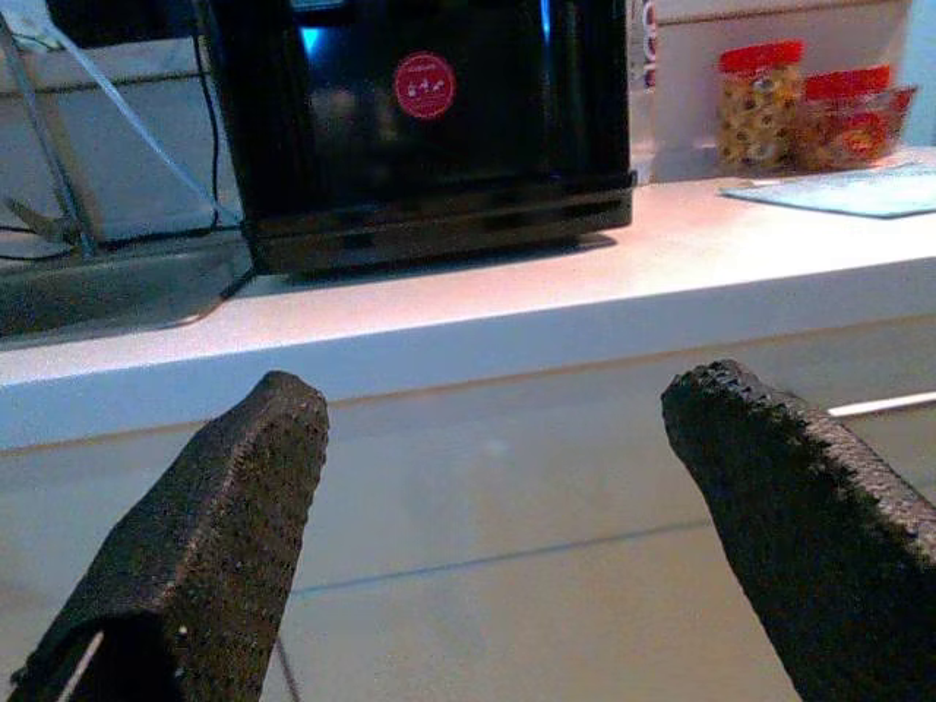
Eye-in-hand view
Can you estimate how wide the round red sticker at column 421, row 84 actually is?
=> Roughly 4.6 cm
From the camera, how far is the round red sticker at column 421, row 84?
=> Roughly 43.2 cm
